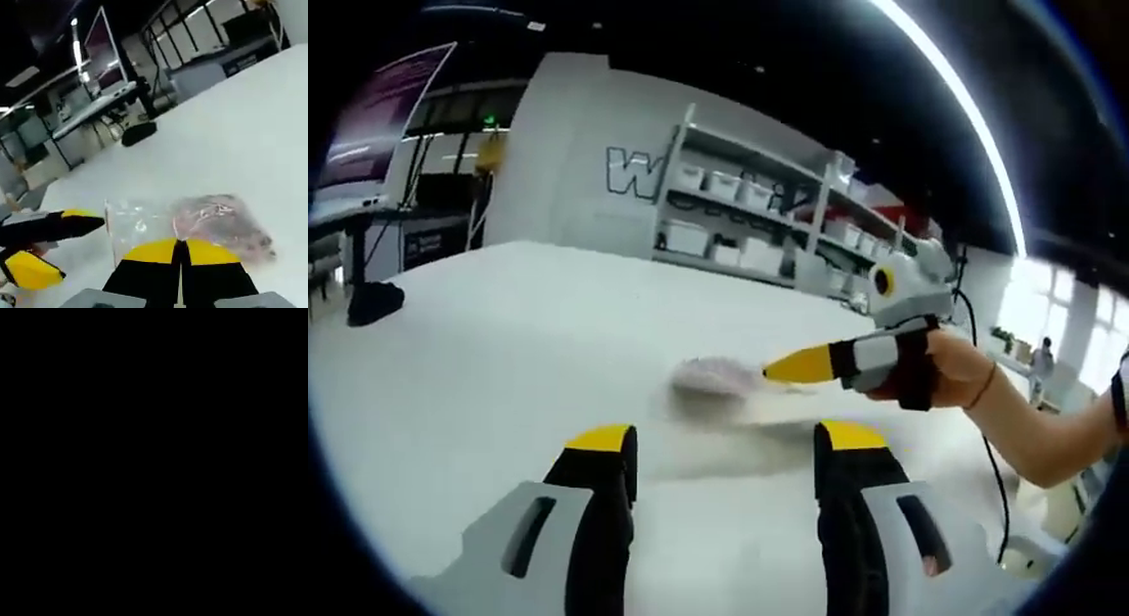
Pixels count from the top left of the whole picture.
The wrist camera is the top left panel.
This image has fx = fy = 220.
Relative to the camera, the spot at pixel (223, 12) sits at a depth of 3311 millimetres.
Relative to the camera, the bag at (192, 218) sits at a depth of 146 millimetres.
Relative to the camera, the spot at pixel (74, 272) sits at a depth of 209 millimetres.
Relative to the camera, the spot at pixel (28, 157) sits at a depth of 4801 millimetres.
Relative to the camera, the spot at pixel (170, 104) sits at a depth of 2990 millimetres.
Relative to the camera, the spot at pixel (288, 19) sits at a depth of 1779 millimetres.
